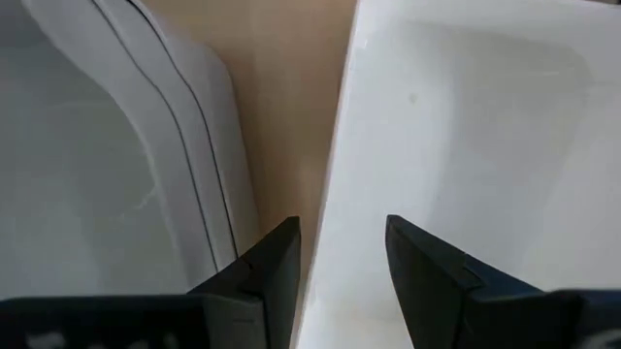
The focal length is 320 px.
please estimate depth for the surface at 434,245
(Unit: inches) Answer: 3.2 in
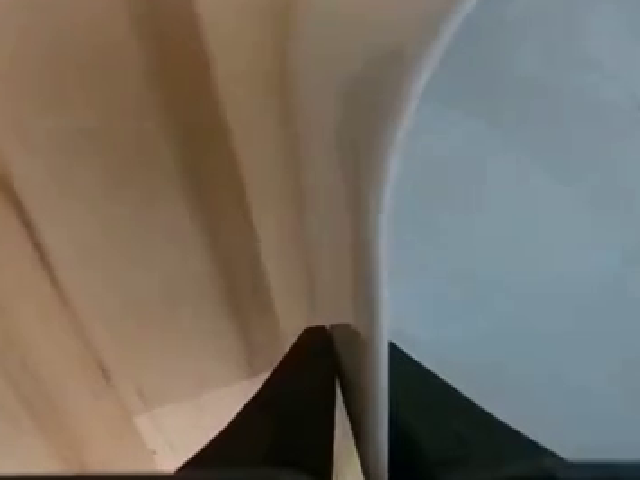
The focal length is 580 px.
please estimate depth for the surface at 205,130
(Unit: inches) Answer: 4.7 in
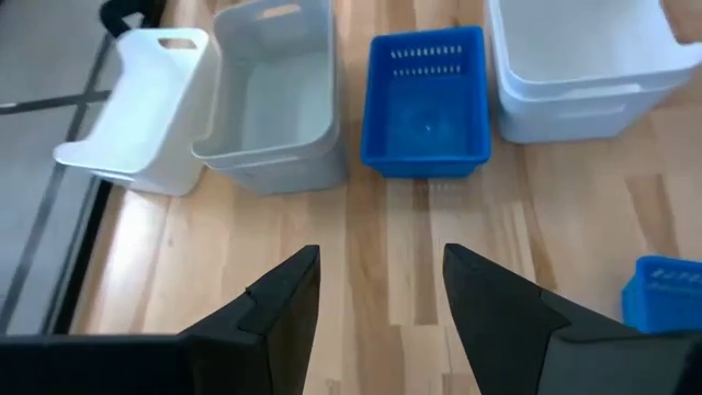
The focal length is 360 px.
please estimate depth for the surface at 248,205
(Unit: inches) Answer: 16.1 in
